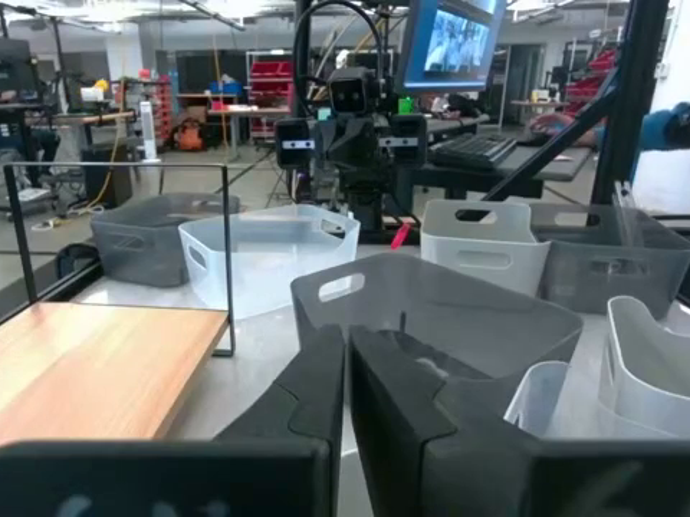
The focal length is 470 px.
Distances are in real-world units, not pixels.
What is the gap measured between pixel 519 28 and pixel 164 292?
3276 mm

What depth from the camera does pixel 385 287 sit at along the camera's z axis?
44.9 cm

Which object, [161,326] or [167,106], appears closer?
[161,326]

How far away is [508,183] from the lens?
734mm

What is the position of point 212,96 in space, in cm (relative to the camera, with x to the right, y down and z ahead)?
(-102.0, -123.4, 347.9)

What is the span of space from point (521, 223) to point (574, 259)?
4.07 inches

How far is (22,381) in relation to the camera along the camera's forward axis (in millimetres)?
314

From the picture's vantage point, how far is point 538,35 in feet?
10.177

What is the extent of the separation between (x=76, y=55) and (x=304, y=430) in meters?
4.189

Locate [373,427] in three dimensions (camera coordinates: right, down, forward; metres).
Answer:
(0.005, 0.029, 0.081)

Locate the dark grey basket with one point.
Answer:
(443, 310)

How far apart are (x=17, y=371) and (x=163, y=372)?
110mm

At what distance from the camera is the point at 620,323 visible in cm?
39.1

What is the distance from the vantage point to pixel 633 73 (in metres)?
0.660

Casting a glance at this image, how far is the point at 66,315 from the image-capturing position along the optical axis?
0.392 metres

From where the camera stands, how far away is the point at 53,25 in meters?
3.245

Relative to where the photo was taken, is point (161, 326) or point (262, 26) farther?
point (262, 26)

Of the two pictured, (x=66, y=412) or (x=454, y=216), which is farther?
(x=454, y=216)
